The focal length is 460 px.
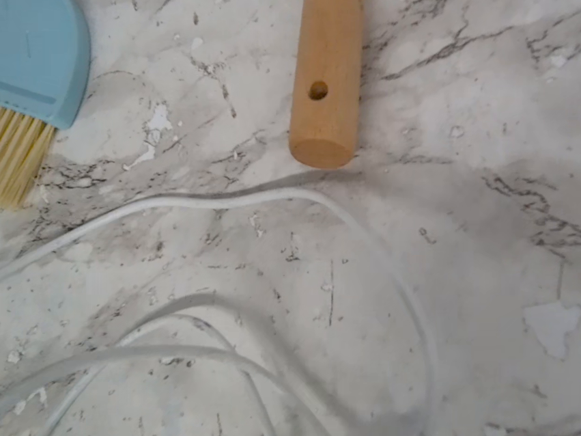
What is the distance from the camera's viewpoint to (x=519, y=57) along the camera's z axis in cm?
15.2

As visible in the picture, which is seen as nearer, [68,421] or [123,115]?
[68,421]

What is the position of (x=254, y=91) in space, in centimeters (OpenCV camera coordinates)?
(-1.4, -4.8, 18.8)

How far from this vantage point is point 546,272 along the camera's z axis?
132 millimetres

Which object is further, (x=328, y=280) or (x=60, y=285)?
(x=60, y=285)

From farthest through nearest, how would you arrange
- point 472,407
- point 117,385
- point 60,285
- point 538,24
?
point 60,285
point 117,385
point 538,24
point 472,407

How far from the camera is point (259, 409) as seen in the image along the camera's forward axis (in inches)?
6.06

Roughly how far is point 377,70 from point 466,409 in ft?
0.37

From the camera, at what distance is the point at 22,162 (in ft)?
0.70

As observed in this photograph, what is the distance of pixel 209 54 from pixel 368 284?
0.12 metres

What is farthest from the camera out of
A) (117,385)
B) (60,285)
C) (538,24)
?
(60,285)

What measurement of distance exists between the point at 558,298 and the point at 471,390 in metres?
0.04

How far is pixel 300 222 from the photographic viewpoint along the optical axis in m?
0.17

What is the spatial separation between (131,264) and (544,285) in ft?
0.49

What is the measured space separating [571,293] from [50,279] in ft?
0.64

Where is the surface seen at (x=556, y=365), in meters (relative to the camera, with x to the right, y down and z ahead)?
(0.077, 0.040, 0.126)

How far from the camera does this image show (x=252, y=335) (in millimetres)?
162

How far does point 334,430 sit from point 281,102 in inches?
4.45

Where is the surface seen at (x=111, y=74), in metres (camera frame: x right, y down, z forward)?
(-0.081, -0.061, 0.218)

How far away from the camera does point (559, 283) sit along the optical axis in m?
0.13

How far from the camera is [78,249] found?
19.9cm

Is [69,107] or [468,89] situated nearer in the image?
[468,89]

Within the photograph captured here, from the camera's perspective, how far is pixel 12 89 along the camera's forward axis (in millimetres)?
229
